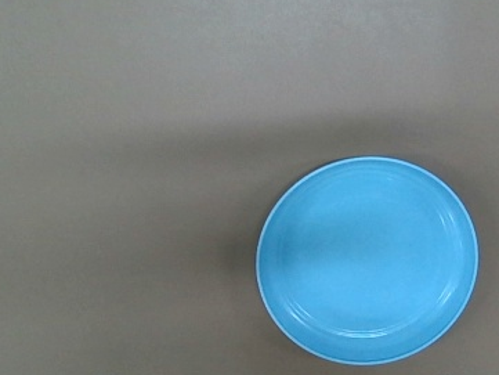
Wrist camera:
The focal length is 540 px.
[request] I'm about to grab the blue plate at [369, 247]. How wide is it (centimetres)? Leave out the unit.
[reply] 19.7
